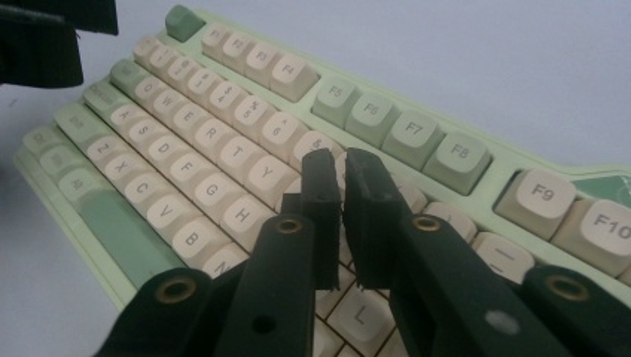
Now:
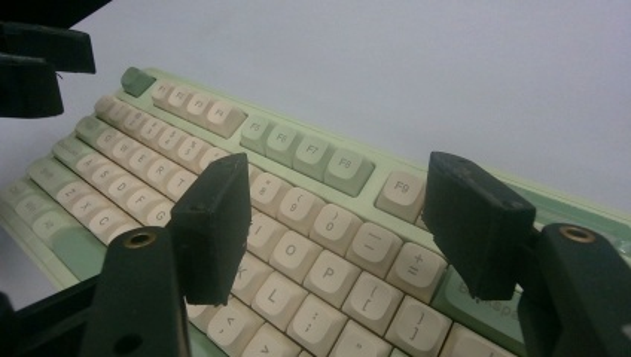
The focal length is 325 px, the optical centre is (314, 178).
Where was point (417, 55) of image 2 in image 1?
[521, 24]
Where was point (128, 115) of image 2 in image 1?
[173, 62]
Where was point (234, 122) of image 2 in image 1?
[305, 83]
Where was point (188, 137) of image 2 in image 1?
[247, 96]
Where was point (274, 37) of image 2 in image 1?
out of view
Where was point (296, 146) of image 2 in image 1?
[392, 122]
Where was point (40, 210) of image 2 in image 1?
[68, 165]
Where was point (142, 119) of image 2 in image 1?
[189, 69]
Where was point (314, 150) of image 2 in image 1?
[417, 130]
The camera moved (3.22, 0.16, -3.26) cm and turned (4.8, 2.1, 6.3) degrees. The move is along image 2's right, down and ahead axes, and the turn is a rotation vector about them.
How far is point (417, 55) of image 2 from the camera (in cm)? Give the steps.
Match in image 1: (521, 24)
Lens distortion: small
Without the rotation = (521, 24) rotated by (-4.8, -2.1, -6.3) degrees = (482, 39)
Parallax in x = 482 − 417 = 65 px
Pixels from centre = 482 − 314 = 168 px
Depth = (focal length × move right − pixels from centre × move ahead) / parallax = (325 × 3.22 − 168 × (-3.26)) / 65 = (1046.5 − (-547.68)) / 65 = 1594.18 / 65 = 24.5 cm
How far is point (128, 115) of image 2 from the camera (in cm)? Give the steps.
Match in image 1: (173, 62)
Lens distortion: small
Without the rotation = (173, 62) rotated by (-4.8, -2.1, -6.3) degrees = (152, 107)
Parallax in x = 152 − 128 = 24 px
Pixels from centre = 152 − 314 = -162 px
Depth = (focal length × move right − pixels from centre × move ahead) / parallax = (325 × 3.22 − (-162) × (-3.26)) / 24 = (1046.5 − 528.12) / 24 = 518.38 / 24 = 21.6 cm
